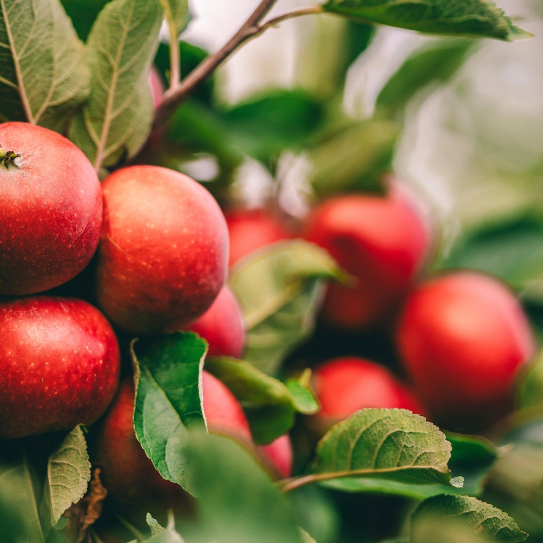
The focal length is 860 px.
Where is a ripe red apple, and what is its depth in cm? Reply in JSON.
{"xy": [158, 248], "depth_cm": 36.3}
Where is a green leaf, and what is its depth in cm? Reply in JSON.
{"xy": [168, 398], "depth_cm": 36.2}
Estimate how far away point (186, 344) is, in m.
0.370
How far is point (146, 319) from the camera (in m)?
0.370
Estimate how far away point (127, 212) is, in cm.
36.5
